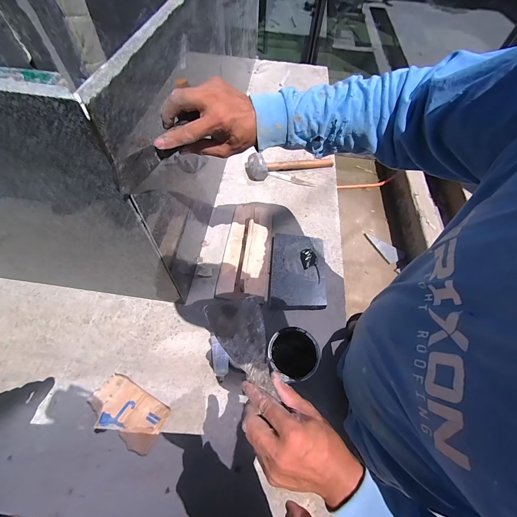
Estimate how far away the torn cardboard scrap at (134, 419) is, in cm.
51.9
